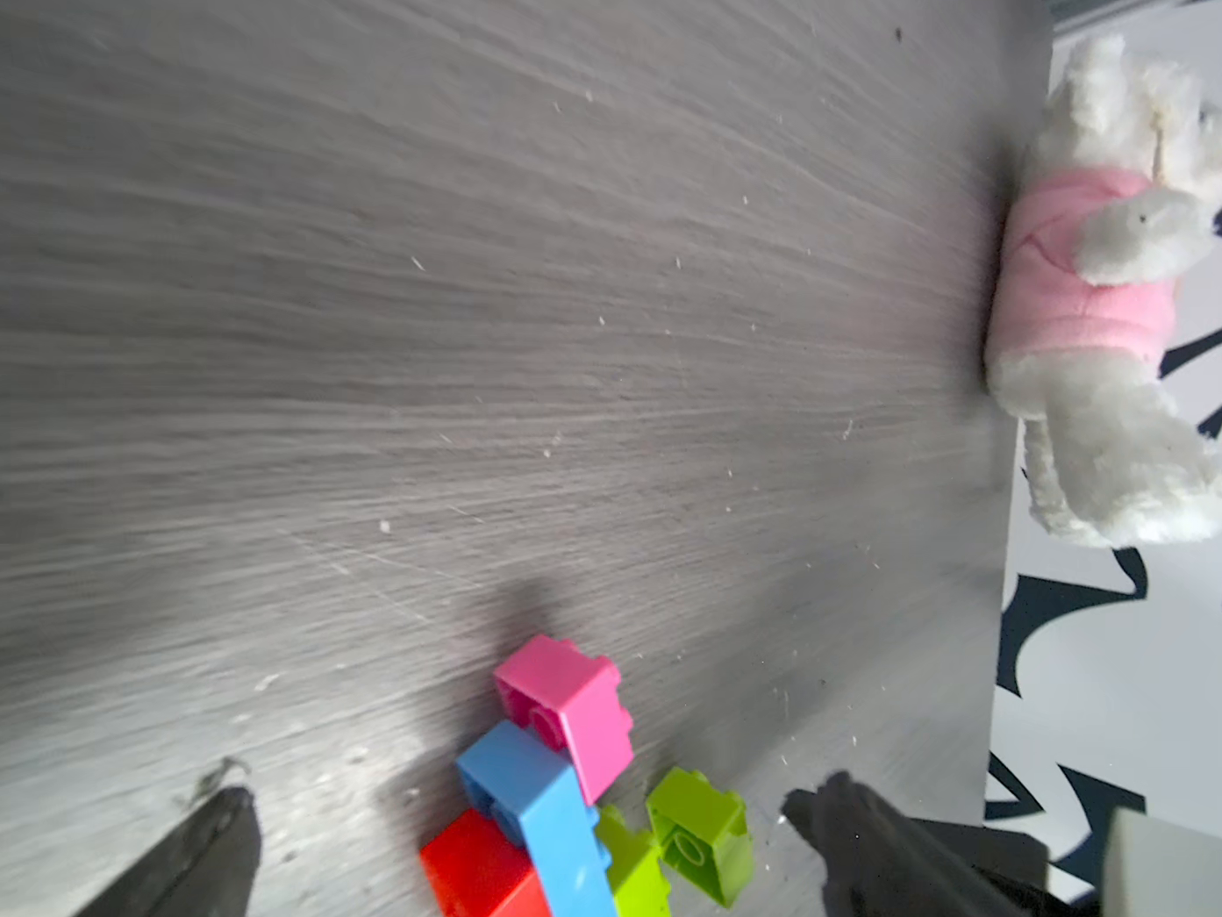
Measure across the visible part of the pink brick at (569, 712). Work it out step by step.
Physical size ≈ 2.8 cm
Edge pixels: (540, 740), (617, 669)
Apparent size = √((617 - 540)² + (740 - 669)²) = 105 px
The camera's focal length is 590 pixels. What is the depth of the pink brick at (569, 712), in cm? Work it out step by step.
Depth = focal length · physical size / apparent size = 590 · 2.8 / 105 = 15.7 cm
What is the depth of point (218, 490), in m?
0.126
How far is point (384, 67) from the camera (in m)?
0.141
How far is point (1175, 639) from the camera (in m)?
0.491
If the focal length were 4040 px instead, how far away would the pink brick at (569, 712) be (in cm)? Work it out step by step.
Depth = focal length · physical size / apparent size = 4040 · 2.8 / 105 = 107.7 cm
